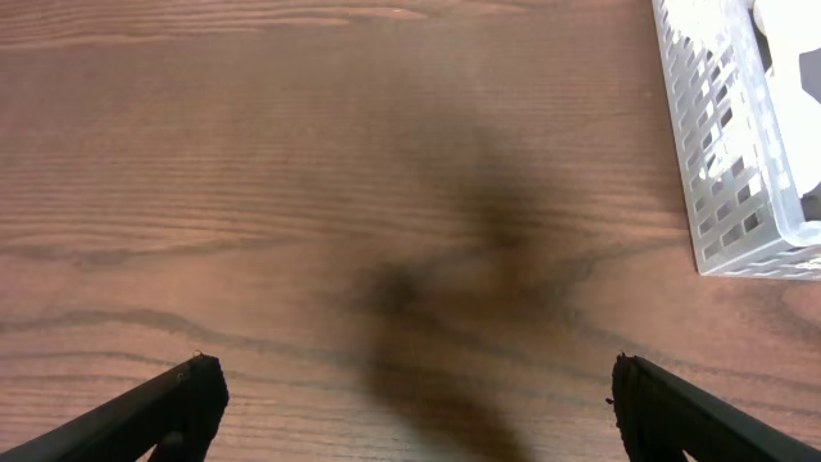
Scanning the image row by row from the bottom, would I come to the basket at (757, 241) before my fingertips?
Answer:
No.
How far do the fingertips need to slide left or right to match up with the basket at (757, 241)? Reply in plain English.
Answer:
From here, 5.6 inches to the right.
